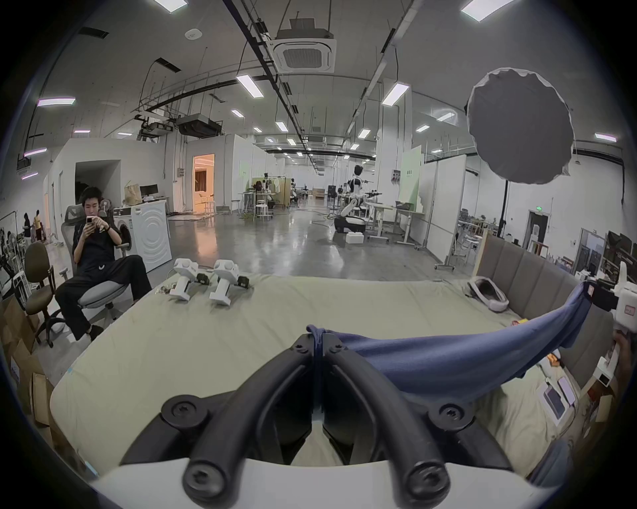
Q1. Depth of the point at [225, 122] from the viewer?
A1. around 534.0cm

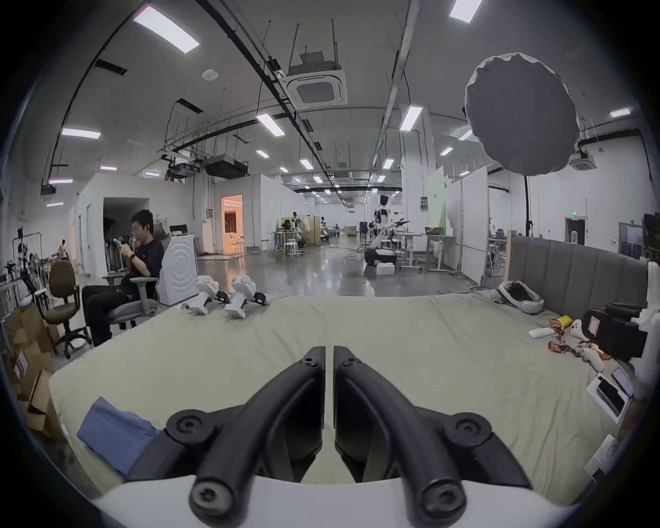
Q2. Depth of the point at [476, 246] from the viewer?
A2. around 246.6cm

